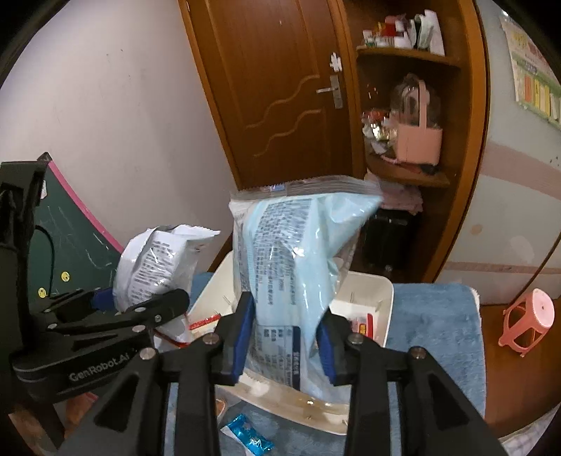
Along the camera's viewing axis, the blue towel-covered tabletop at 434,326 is 11.8 in out.
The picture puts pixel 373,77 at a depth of 30.4 in.
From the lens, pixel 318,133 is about 44.7 in away.
